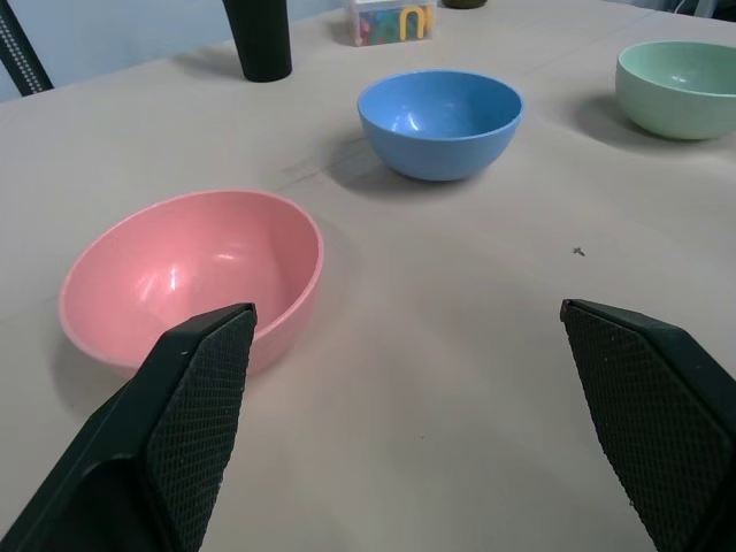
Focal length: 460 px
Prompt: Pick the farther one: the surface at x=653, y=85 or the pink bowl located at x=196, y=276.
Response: The surface at x=653, y=85.

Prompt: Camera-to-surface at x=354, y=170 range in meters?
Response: 0.396 m.

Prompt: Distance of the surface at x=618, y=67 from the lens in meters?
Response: 0.403 m.

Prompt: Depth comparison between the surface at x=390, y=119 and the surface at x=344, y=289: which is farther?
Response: The surface at x=390, y=119.

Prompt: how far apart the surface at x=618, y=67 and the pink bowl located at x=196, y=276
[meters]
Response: 0.401 m.

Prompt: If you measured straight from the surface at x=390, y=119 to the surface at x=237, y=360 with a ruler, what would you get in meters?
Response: 0.355 m.

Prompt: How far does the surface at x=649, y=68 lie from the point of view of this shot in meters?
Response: 0.440 m.

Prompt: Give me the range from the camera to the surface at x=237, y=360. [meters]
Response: 0.092 m.

